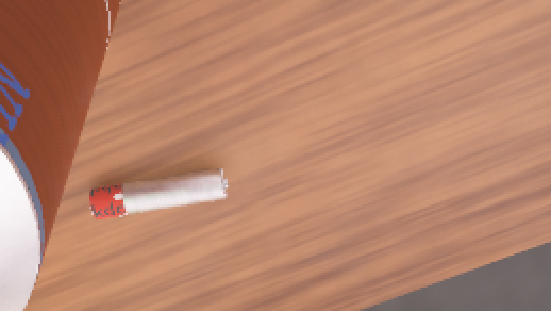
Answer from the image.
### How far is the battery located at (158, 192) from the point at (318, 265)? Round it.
~7 cm

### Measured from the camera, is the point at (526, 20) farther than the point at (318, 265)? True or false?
false

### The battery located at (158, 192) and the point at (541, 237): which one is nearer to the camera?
the battery located at (158, 192)

